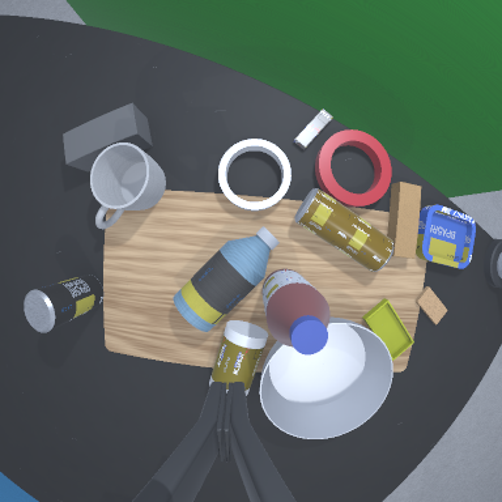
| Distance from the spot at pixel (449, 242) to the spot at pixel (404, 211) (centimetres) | 11 |
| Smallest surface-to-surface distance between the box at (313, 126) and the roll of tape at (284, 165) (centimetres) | 3 |
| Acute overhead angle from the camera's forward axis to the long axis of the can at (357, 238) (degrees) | 61 |
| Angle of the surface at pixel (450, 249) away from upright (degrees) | 90 |
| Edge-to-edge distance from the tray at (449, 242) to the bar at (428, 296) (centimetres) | 4 |
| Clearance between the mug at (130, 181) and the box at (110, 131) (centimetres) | 1 |
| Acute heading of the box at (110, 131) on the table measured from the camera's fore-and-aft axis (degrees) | 73 |
